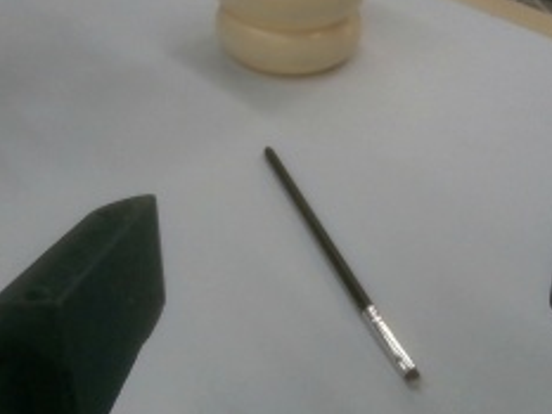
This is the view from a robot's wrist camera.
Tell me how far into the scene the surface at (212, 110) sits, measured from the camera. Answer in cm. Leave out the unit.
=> 32.1
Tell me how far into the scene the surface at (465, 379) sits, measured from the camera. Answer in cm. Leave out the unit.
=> 19.9
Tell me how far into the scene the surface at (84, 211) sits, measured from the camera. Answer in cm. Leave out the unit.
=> 26.0
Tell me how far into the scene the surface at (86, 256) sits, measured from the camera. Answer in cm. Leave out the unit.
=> 7.5
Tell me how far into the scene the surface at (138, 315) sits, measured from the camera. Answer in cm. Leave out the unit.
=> 8.7
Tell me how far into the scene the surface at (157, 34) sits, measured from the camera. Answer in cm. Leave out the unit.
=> 38.6
